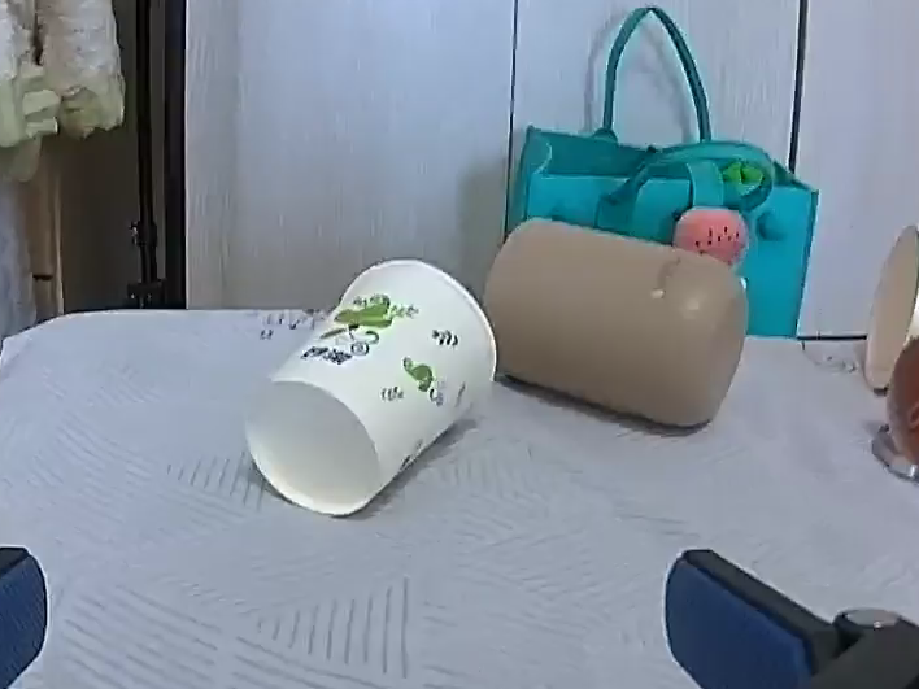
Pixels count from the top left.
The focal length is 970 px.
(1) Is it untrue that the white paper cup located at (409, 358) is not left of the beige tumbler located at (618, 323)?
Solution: yes
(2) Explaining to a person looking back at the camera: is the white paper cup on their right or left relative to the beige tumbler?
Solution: right
